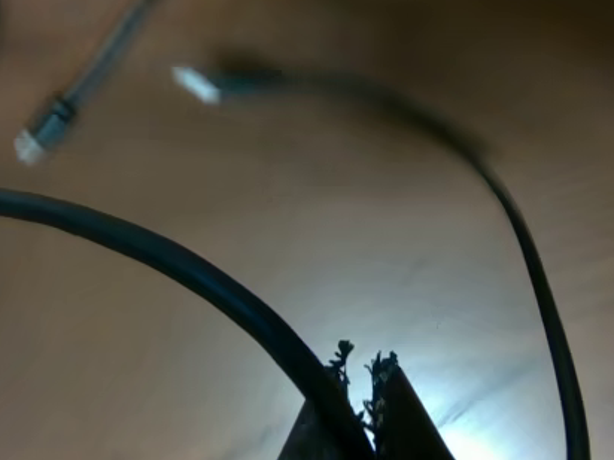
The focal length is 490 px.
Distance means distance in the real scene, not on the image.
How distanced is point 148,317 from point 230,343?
0.041 meters

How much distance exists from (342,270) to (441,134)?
7.0 centimetres

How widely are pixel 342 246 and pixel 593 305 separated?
0.105 m

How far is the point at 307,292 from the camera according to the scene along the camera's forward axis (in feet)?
0.691

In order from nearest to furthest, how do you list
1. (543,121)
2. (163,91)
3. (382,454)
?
(382,454), (543,121), (163,91)

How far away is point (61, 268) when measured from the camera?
0.236m

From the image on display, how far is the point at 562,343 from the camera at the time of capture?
0.189 metres

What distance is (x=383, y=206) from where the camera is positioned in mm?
200

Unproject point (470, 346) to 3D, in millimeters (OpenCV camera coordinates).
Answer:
(69, 49, 197)

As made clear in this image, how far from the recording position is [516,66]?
0.602ft

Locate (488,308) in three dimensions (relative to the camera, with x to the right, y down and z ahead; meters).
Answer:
(0.075, 0.033, 0.194)

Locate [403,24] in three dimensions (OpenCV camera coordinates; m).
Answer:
(0.039, -0.082, 0.191)

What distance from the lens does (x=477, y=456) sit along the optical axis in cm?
20.1

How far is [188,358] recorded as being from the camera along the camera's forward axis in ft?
0.741

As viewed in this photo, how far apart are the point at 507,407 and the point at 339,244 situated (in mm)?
99

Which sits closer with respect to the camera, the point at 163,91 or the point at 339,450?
the point at 339,450

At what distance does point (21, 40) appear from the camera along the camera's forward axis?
0.229 metres

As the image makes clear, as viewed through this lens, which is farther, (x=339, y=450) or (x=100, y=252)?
(x=100, y=252)

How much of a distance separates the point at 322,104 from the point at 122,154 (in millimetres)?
93

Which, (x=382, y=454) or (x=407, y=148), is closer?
(x=382, y=454)

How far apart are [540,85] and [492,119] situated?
2.2 cm

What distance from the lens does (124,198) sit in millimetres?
225

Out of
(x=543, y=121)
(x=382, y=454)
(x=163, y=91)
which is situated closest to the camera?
(x=382, y=454)
